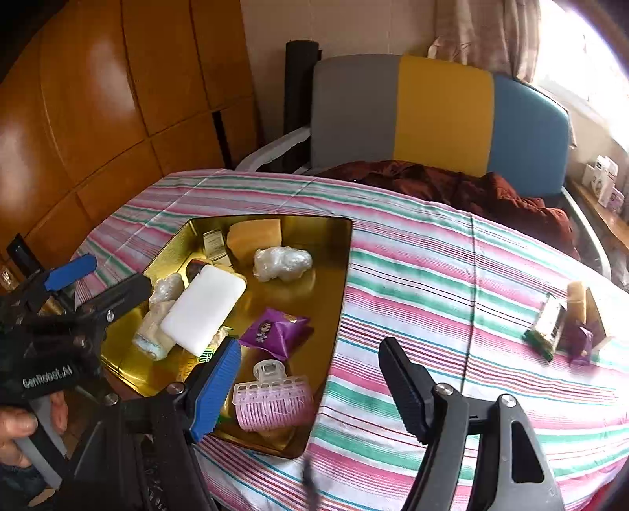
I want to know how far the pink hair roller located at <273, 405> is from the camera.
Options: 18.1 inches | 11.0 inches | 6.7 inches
6.7 inches
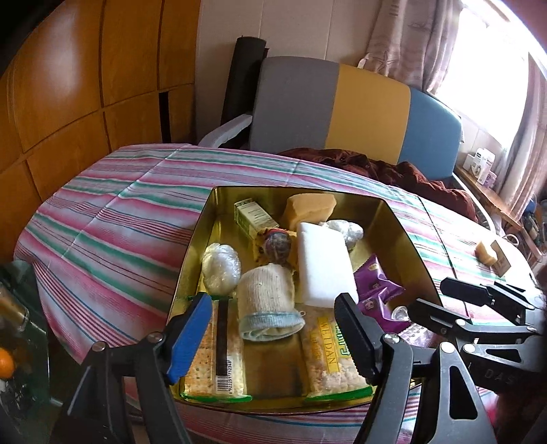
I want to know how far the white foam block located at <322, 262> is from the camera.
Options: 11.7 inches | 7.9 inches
7.9 inches
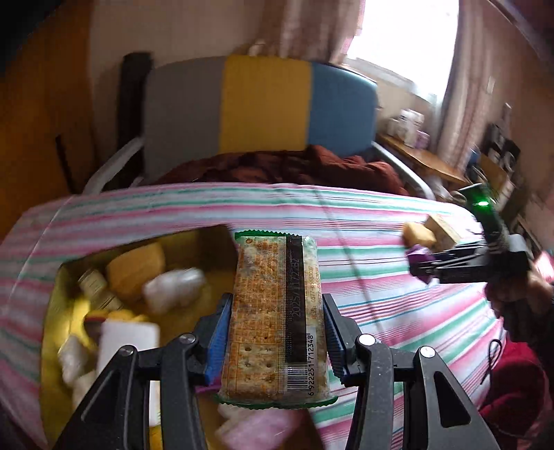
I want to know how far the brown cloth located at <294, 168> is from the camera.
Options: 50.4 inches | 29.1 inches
29.1 inches
